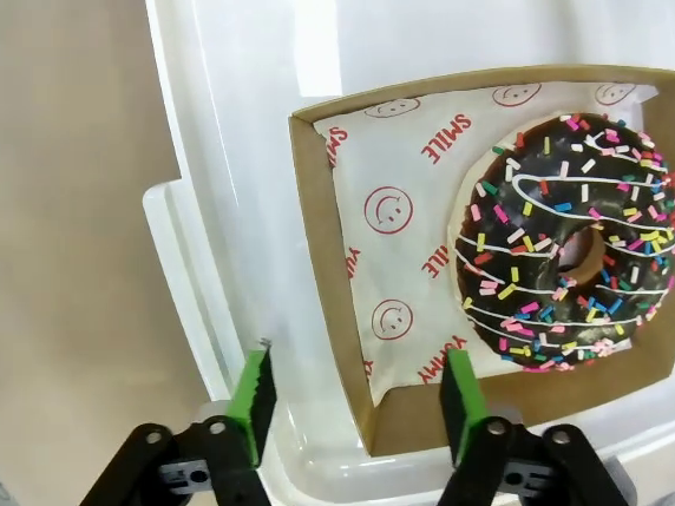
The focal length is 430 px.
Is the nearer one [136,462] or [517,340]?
[136,462]

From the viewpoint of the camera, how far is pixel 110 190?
16.0 centimetres

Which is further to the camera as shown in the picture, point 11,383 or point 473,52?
point 11,383

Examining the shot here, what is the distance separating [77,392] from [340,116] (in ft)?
0.644

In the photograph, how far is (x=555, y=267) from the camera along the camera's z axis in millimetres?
124

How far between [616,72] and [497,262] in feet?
0.263

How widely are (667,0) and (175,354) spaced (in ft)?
0.906

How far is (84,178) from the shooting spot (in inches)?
6.24

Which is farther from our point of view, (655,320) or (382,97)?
(655,320)

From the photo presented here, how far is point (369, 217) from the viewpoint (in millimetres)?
156

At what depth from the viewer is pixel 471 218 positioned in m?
0.127

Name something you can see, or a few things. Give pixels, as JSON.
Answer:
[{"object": "soft sprinkled donut", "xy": [570, 244]}]

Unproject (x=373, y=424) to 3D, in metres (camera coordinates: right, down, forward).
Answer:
(0.015, 0.070, 0.166)

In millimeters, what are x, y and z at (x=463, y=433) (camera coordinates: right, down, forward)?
(34, 49, 105)

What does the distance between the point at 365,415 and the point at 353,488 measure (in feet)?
0.213

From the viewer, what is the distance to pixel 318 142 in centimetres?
13.8

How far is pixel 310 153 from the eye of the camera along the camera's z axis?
5.27 inches

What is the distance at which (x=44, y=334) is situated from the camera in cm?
18.5
